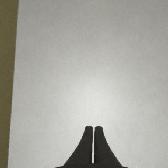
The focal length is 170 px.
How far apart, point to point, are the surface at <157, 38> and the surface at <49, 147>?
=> roughly 30.8 centimeters
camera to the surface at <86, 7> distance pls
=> The depth is 28.2 centimeters.
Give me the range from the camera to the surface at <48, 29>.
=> I'd estimate 29.9 centimeters.
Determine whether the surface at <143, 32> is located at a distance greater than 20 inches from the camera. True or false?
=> False.
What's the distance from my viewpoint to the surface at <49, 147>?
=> 38.6 centimeters, roughly.
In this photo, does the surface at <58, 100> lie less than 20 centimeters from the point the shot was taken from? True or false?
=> False.
